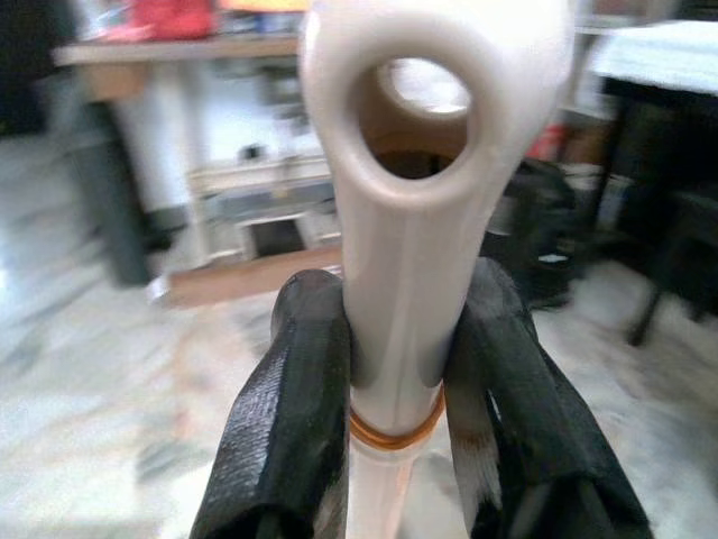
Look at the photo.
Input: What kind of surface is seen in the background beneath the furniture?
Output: A pale, marbled floor
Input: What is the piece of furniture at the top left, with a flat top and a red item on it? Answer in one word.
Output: Table
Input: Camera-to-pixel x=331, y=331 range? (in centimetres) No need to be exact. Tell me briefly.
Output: It's about 8 cm away.
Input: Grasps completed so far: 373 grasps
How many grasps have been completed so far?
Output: 373 grasps
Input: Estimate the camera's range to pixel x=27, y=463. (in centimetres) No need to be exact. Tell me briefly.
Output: Depth: 91 cm.
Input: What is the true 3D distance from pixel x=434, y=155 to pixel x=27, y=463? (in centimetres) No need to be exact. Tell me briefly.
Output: They're about 116 cm apart.
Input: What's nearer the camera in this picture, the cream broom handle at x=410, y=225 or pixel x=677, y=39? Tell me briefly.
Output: the cream broom handle at x=410, y=225
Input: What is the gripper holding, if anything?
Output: A cream handle with a hole
